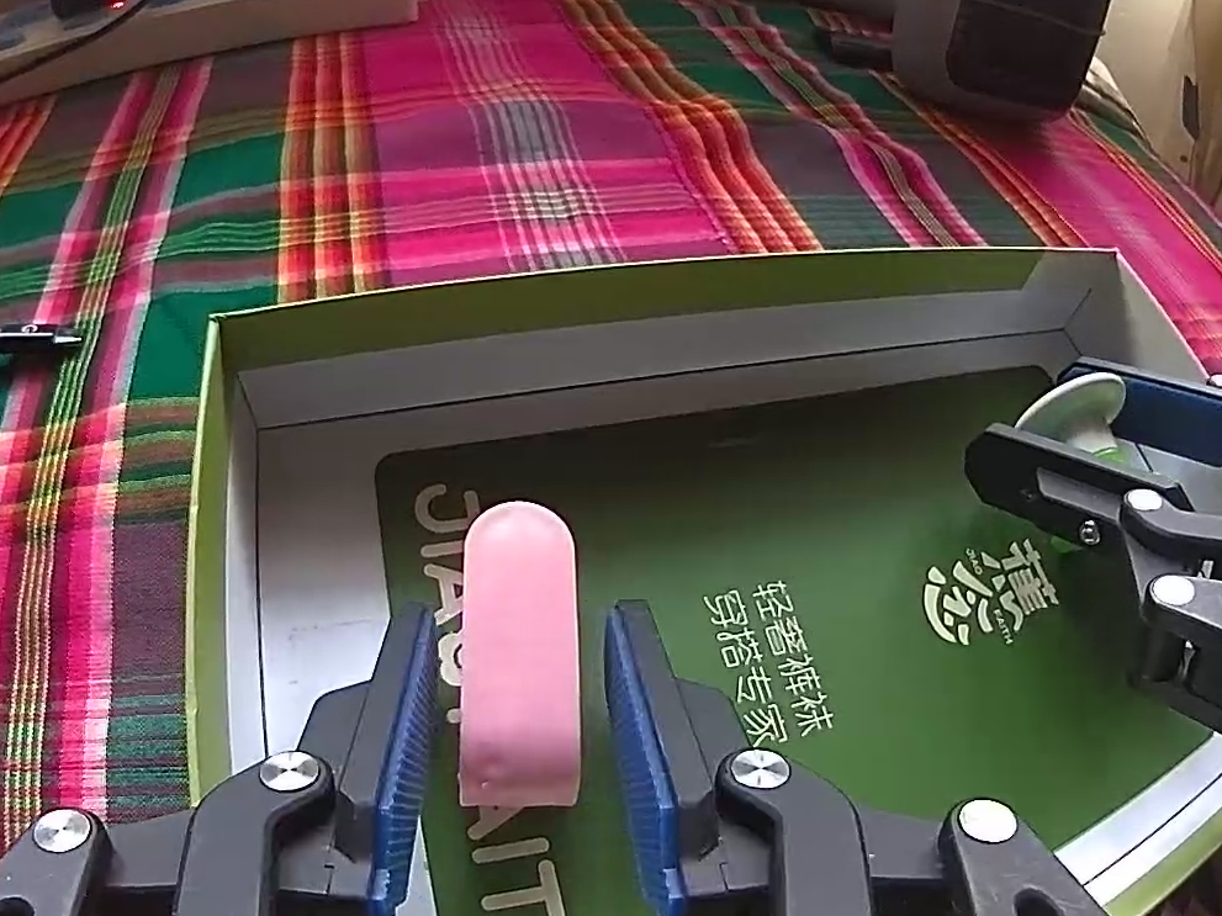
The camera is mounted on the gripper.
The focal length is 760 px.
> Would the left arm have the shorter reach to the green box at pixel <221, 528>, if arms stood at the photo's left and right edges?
Yes
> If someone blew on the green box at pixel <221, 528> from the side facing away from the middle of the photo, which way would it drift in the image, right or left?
Right
